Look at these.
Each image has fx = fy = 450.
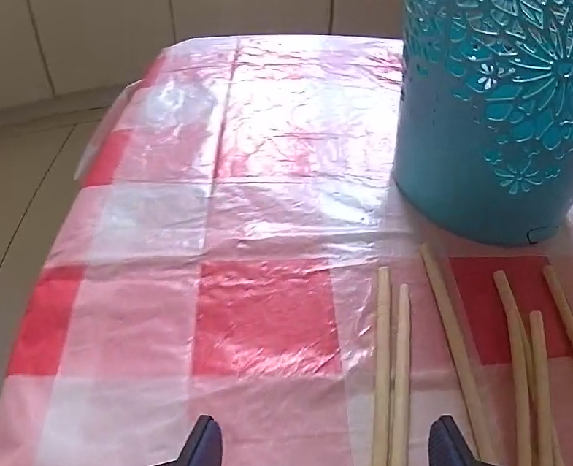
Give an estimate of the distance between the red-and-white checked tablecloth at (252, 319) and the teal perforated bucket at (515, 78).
about 13.6 cm
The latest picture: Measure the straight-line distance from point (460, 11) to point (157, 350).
about 16.9 cm
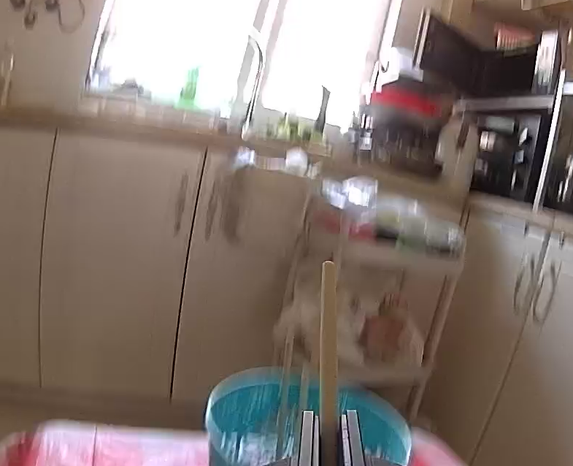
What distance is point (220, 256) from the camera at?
about 110.4 cm
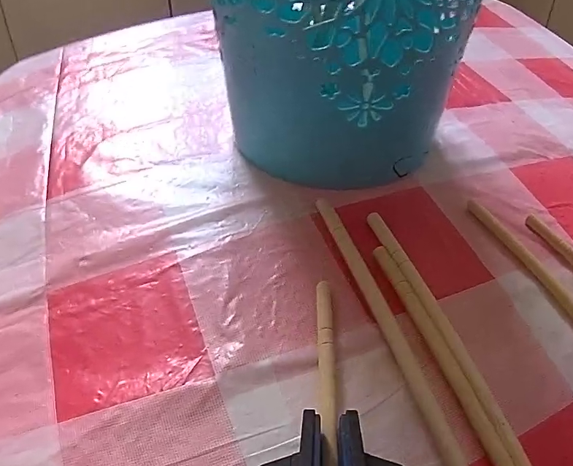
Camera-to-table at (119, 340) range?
about 14.5 cm
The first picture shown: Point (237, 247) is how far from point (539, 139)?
about 13.6 cm
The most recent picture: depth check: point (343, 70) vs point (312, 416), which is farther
point (343, 70)
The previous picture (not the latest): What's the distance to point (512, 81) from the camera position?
about 145.9 cm
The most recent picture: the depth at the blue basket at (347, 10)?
about 13.2 cm
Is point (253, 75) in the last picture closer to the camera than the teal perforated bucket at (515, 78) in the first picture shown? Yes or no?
no
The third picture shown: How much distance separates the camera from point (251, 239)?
about 17.7 cm
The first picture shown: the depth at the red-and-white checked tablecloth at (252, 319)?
about 17.4 cm
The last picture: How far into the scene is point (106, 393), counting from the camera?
about 13.1 cm
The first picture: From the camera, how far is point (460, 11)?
about 14.0 cm
